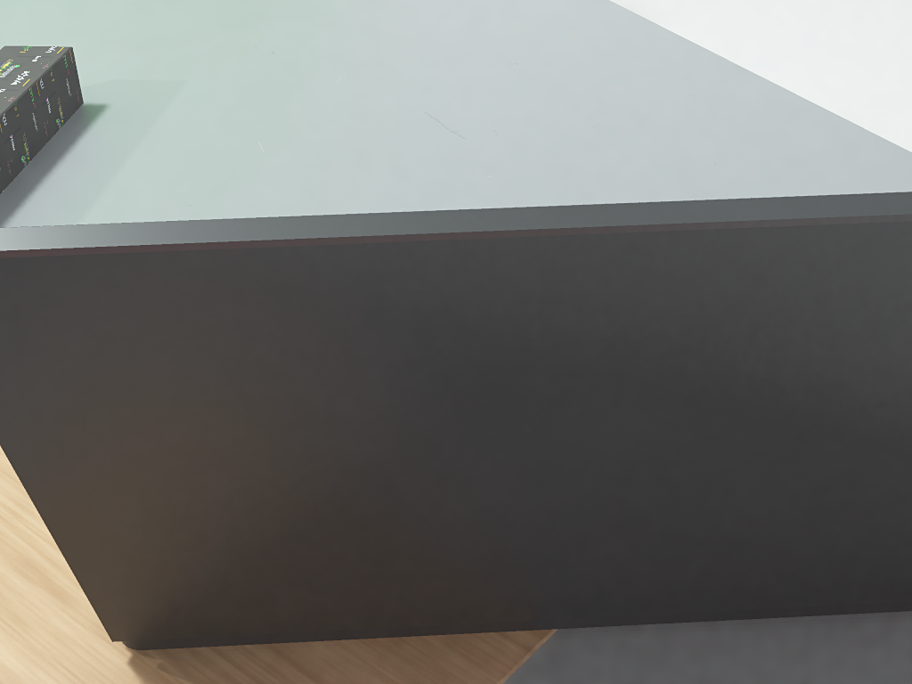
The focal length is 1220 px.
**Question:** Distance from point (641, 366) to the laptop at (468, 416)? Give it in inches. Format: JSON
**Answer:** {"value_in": 1.7}

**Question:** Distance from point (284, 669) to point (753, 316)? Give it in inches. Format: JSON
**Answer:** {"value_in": 8.0}

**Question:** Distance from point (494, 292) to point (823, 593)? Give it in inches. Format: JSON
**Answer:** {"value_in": 7.6}

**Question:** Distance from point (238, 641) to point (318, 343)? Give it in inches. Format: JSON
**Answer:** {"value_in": 6.4}

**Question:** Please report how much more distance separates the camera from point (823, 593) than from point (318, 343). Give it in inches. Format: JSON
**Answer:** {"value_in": 4.8}

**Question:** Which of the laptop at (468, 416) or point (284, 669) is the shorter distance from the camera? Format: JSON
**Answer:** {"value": "laptop at (468, 416)"}

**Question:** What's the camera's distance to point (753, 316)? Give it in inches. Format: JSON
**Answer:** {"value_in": 10.5}

